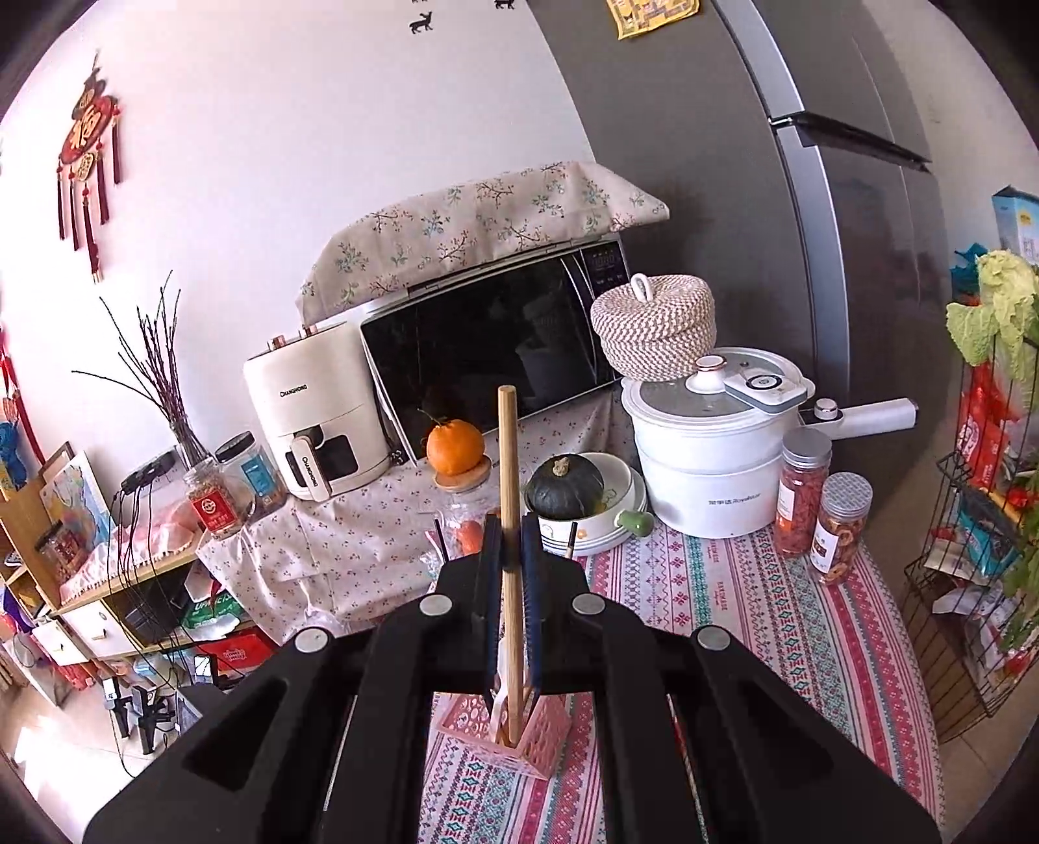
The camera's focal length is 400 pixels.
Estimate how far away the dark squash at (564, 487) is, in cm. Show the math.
Actual span ≈ 8.4 cm
Opposite edges: (564, 454), (564, 520)
Span in the image = 520 − 454 = 66 px
Depth = focal length × actual span / span in the image = 400 × 8.4 / 66 = 50.9 cm
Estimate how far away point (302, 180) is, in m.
0.70
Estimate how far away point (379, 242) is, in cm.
50.2
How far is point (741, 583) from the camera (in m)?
0.38
